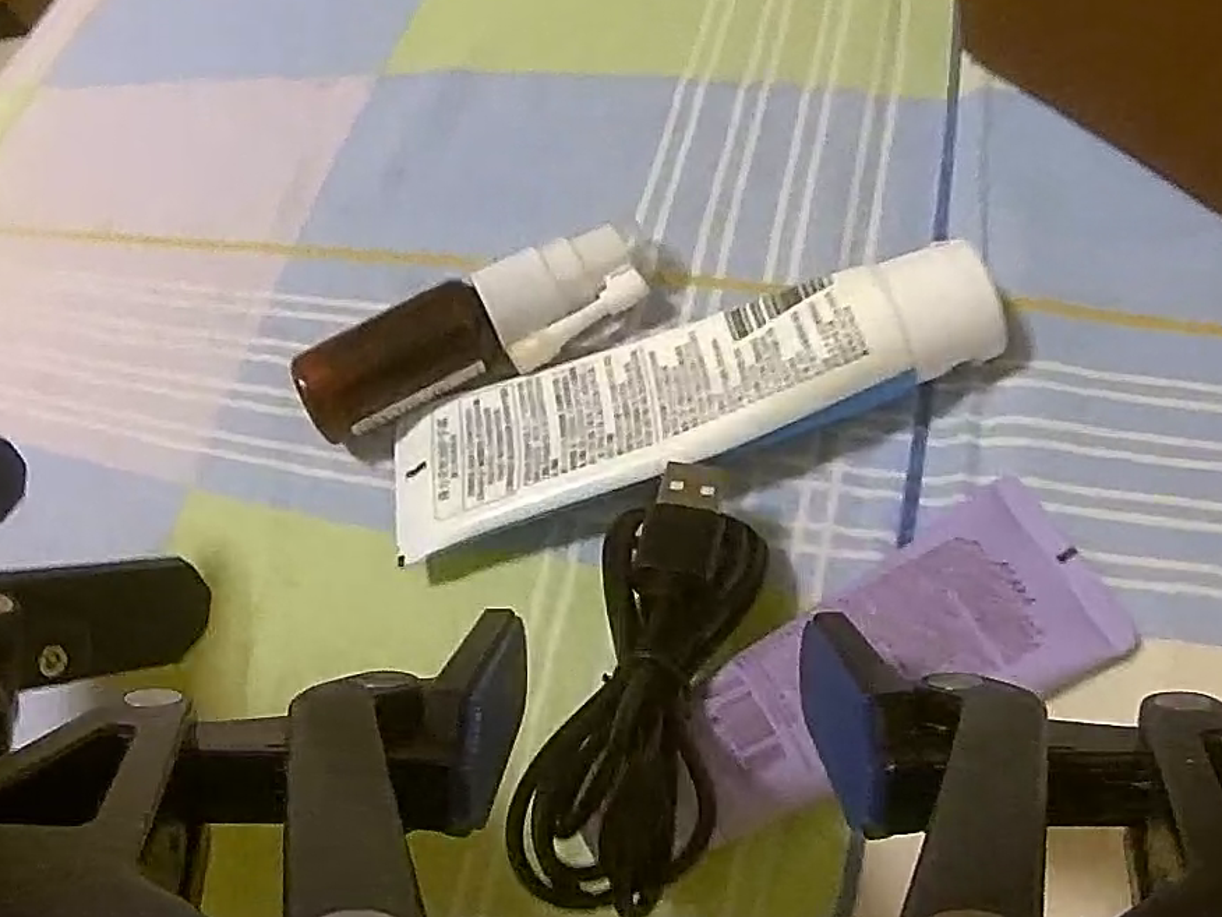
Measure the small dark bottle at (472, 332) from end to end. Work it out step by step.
True size ≈ 8.4 cm
Edge pixels: (303, 401), (636, 266)
Size in the image = √((636 - 303)² + (401 - 266)²) = 359 px
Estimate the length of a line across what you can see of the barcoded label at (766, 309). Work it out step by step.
True size ≈ 2.4 cm
Edge pixels: (729, 329), (830, 278)
Size in the image = √((830 - 729)² + (329 - 278)²) = 113 px
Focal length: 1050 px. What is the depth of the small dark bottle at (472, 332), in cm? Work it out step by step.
Depth = focal length × true size / size in the image = 1050 × 8.4 / 359 = 24.6 cm
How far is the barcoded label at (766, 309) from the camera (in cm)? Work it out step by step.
Depth = focal length × true size / size in the image = 1050 × 2.4 / 113 = 22.3 cm
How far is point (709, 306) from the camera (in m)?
0.248
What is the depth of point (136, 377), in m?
0.271
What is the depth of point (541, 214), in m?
0.272
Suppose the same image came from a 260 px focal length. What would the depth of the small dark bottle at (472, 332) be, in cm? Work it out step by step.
Depth = focal length × true size / size in the image = 260 × 8.4 / 359 = 6.1 cm
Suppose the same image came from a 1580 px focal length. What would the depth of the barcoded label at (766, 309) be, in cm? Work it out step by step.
Depth = focal length × true size / size in the image = 1580 × 2.4 / 113 = 33.6 cm
